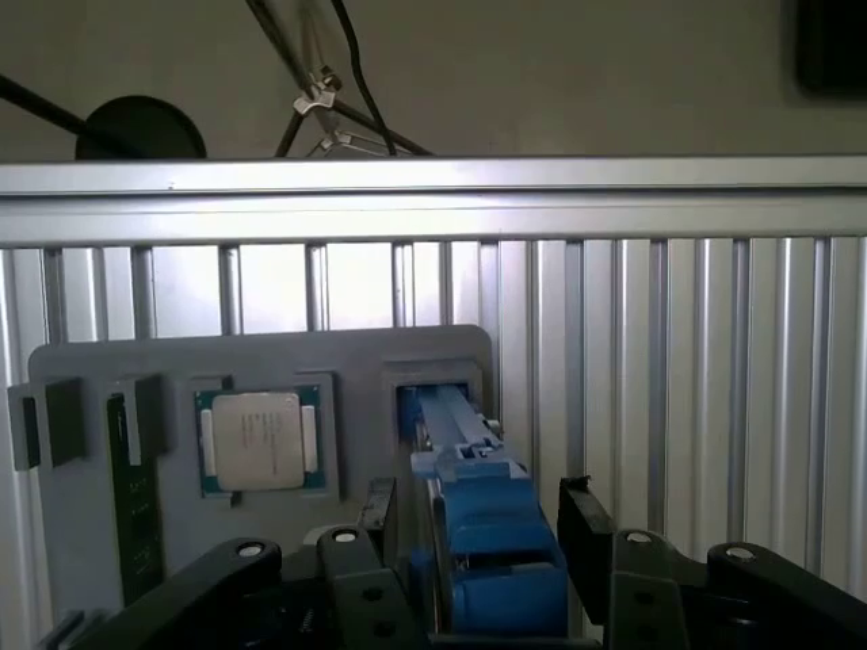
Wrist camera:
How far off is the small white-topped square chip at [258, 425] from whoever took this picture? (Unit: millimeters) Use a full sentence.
The small white-topped square chip at [258, 425] appears at a camera distance of 231 mm.
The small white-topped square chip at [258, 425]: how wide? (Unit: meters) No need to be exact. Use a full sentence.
Side to side, the width of the small white-topped square chip at [258, 425] is about 0.04 m.
